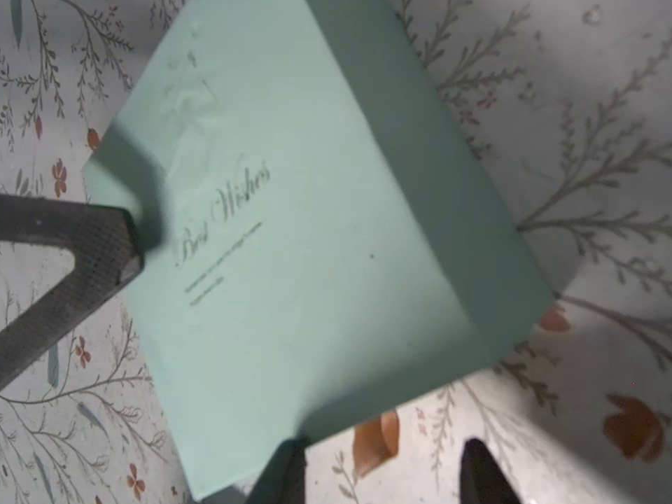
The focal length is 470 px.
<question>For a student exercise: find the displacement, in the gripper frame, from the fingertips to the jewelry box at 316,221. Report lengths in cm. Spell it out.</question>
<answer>Left by one centimetre, up by five centimetres and forward by one centimetre</answer>
